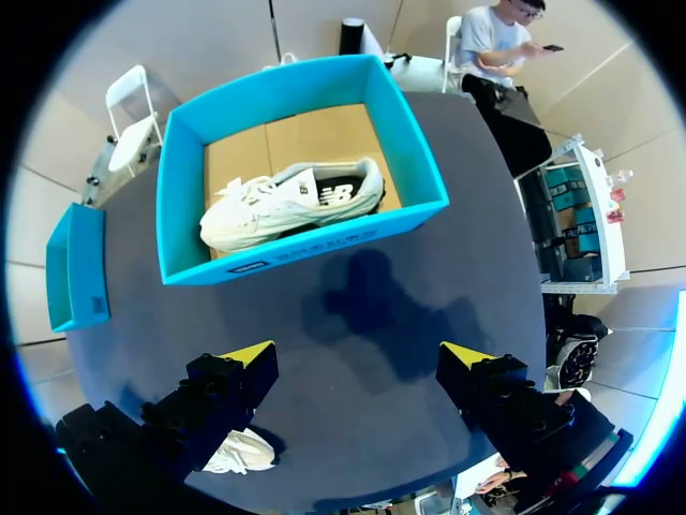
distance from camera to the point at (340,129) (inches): 15.1
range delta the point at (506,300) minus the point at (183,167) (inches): 5.0
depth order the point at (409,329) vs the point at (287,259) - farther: point at (409,329)
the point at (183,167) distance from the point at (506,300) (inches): 26.4
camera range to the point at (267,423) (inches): 13.1
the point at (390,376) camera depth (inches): 14.4
